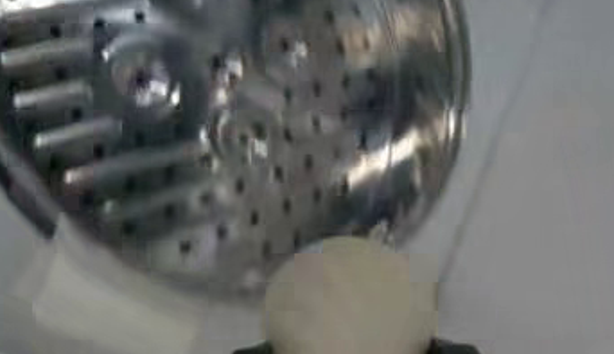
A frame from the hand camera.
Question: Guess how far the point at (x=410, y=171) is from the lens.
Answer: 405 millimetres, roughly.

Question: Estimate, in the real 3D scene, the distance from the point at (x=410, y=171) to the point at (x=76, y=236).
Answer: Close to 219 millimetres.

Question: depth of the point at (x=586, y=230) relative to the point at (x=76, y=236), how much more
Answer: Around 243 millimetres, I think.

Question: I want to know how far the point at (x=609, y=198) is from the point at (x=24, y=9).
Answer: The distance is about 485 millimetres.

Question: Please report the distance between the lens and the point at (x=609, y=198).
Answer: 529 millimetres.

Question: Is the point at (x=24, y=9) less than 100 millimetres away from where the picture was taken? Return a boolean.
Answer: False

